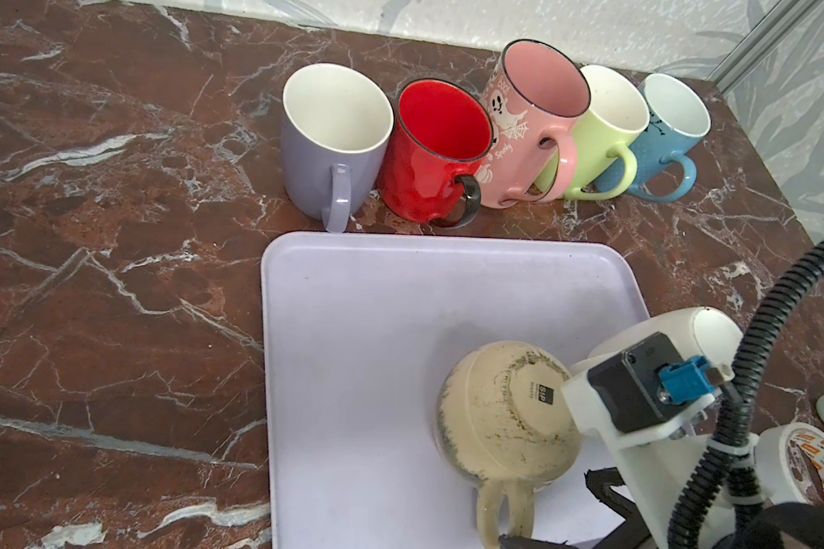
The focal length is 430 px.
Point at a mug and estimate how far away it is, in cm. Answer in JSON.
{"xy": [336, 108], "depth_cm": 36.6}
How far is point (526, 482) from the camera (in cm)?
28.3
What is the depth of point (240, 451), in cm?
30.1
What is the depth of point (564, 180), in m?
0.363
